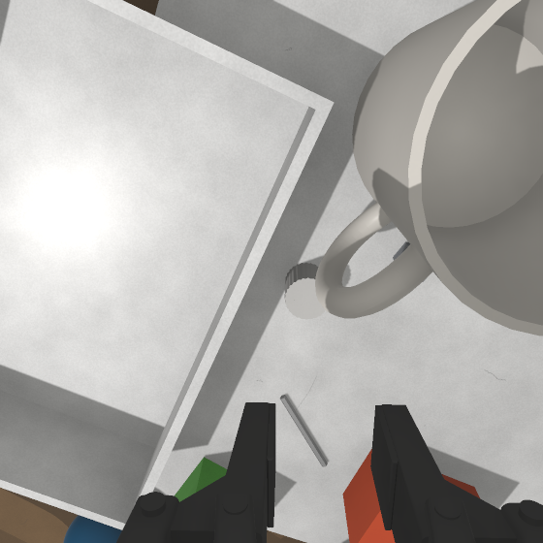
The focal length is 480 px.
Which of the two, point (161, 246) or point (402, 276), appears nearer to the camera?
point (402, 276)

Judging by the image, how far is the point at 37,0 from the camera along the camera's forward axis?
193mm

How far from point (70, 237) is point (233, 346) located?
94 millimetres

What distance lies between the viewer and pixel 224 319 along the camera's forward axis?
18.3 centimetres

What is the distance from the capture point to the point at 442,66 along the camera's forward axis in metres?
0.105

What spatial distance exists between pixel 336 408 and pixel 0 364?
177mm

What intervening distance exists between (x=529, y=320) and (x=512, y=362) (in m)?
0.135

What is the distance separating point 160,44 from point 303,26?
0.058 metres

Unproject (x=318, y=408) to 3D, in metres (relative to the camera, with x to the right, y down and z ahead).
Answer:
(0.025, 0.073, 0.258)

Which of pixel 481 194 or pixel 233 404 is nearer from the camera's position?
pixel 481 194

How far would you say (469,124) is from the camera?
20.3 centimetres

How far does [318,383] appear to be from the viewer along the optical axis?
0.253m

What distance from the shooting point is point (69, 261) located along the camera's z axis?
0.231 m

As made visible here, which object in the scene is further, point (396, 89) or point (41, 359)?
point (41, 359)

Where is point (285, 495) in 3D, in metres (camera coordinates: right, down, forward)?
(0.008, 0.129, 0.280)

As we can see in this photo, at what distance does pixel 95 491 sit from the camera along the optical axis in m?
0.228

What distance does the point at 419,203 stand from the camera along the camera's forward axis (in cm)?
11.5
